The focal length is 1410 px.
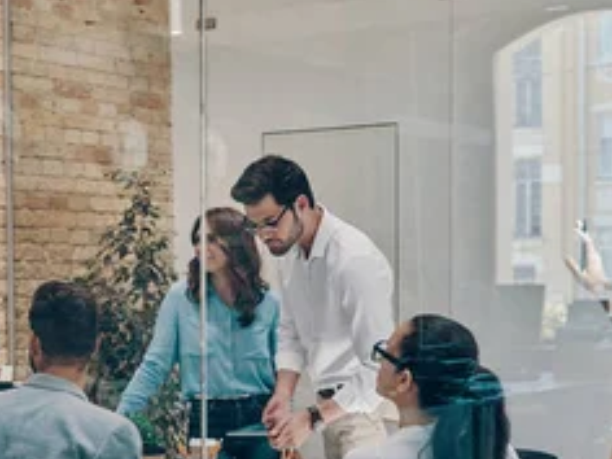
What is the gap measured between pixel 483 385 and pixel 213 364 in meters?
0.63

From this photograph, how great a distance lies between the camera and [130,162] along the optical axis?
3.13m

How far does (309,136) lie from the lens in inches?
110

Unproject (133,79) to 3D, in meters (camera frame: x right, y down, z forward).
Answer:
(-0.39, -0.34, 3.17)

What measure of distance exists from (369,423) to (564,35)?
2.65 feet

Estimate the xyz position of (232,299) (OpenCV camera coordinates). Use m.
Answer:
(-0.16, 0.15, 2.95)

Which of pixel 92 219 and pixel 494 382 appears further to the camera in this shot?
pixel 92 219

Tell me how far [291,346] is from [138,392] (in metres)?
0.45

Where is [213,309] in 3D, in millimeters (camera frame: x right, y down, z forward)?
(-195, 170, 2972)

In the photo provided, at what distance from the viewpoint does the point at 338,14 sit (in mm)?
2809

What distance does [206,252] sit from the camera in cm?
298

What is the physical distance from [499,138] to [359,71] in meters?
0.32

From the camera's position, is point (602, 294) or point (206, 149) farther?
point (206, 149)

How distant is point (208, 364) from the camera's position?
298 cm

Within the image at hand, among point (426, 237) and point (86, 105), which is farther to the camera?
point (86, 105)

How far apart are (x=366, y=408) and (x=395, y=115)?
0.56 m

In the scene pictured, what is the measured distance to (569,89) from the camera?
255 centimetres

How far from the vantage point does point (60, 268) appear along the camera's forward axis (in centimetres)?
325

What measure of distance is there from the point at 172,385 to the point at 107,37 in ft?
2.67

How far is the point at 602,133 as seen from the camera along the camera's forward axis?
8.20 feet

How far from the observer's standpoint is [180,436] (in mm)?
3026
